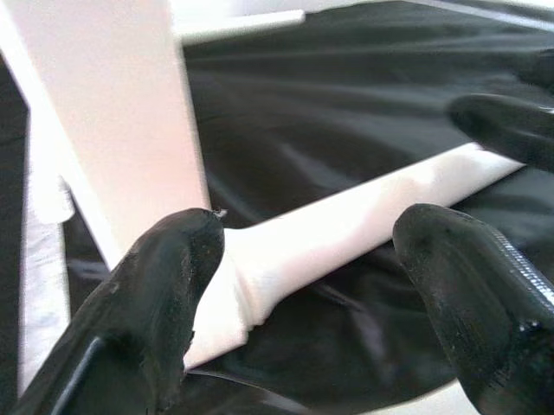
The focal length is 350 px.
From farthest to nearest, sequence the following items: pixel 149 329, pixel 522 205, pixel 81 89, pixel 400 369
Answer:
pixel 522 205, pixel 400 369, pixel 81 89, pixel 149 329

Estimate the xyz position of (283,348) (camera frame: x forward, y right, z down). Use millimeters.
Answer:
(190, 3, 77)

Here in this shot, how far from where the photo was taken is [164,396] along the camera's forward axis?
67 mm

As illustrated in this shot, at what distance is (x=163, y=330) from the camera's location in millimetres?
64

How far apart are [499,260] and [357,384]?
0.144 m

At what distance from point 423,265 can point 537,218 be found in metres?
0.230

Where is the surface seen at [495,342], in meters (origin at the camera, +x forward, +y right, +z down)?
(0.062, 0.039, 0.024)

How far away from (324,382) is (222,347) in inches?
2.23

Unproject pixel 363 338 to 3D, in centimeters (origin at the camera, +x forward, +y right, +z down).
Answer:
(19.6, 4.8, 7.4)

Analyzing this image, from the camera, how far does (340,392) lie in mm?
182

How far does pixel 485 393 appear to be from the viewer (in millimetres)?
66

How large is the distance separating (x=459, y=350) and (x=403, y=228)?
35 millimetres

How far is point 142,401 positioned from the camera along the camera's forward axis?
0.062 meters

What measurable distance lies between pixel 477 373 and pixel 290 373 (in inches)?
5.18

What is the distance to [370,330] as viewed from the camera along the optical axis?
199mm

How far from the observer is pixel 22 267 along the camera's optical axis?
237 millimetres

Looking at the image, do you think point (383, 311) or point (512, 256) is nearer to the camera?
point (512, 256)

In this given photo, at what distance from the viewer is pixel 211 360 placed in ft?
0.599

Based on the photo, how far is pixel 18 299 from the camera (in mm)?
218

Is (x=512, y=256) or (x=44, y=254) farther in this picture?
(x=44, y=254)

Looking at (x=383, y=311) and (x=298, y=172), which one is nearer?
(x=383, y=311)

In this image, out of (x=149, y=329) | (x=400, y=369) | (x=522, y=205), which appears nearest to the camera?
(x=149, y=329)
